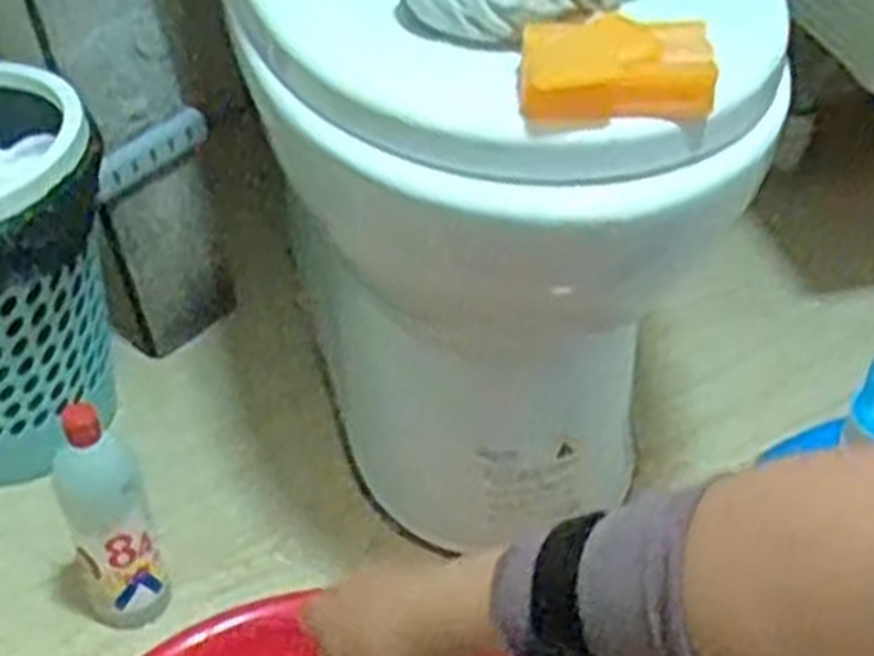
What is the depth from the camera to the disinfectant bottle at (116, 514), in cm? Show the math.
Opposite edges: (70, 403), (142, 626)
Real size across the line of sight ≈ 17.1 cm
Apparent size = √((142 - 70)² + (626 - 403)²) = 234 px
Focal length ≈ 1220 px
Distance = focal length · real size / apparent size = 1220 · 17.1 / 234 = 89.2 cm
